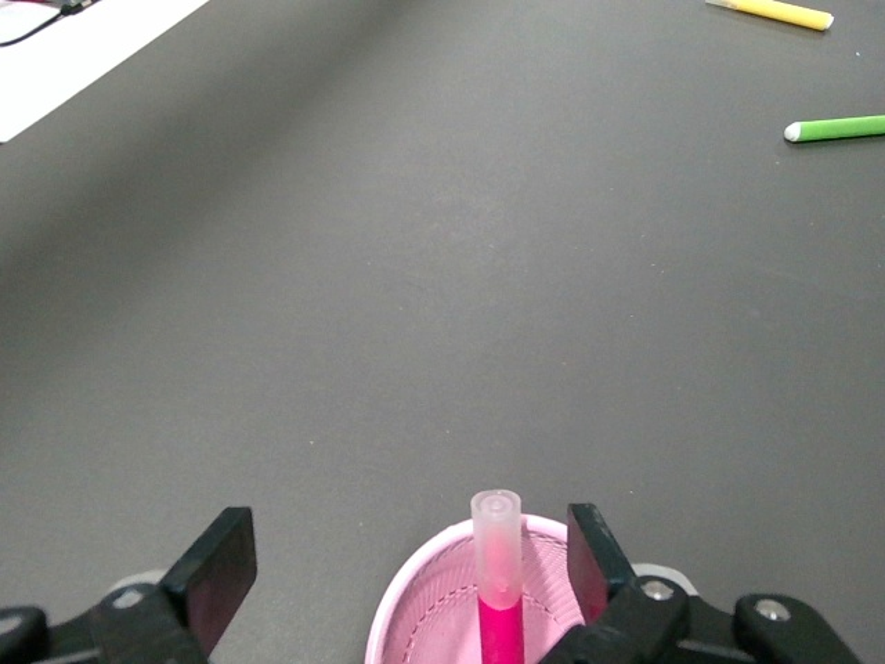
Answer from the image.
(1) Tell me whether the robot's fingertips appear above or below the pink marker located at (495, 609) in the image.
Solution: Above.
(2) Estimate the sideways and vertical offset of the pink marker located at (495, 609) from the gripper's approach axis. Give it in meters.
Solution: Right by 0.027 meters; down by 0.032 meters.
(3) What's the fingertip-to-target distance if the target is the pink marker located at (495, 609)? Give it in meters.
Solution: About 0.044 meters.
